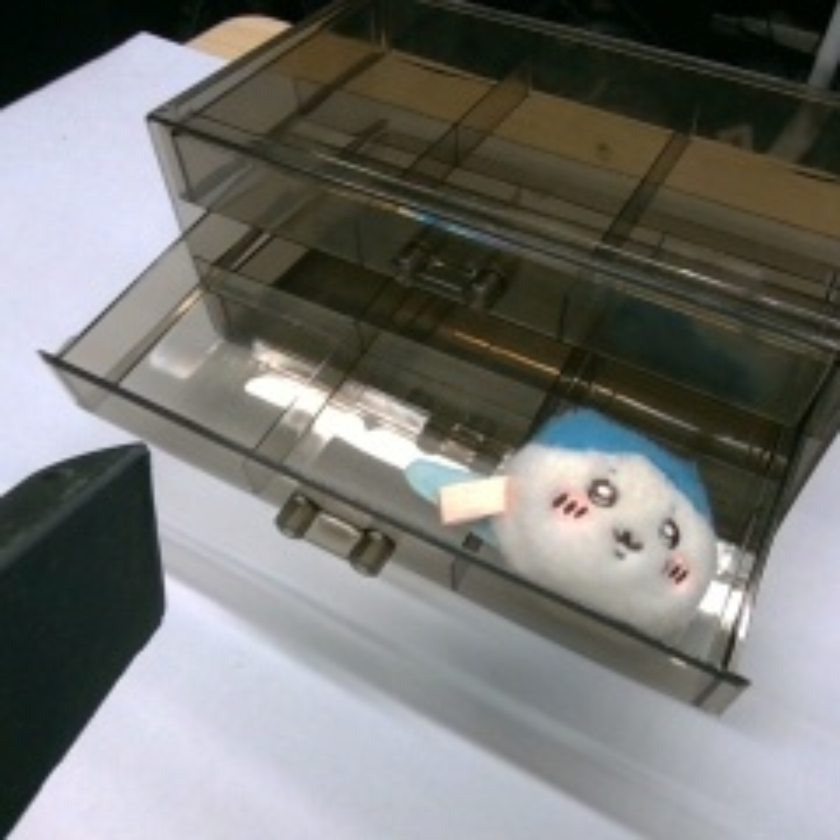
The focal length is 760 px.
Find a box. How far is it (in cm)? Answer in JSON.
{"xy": [561, 243], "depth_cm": 21.0}
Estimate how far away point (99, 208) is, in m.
0.387
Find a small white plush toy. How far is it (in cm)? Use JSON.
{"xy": [600, 526], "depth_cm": 19.0}
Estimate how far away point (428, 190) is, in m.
0.224
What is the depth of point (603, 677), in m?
0.237
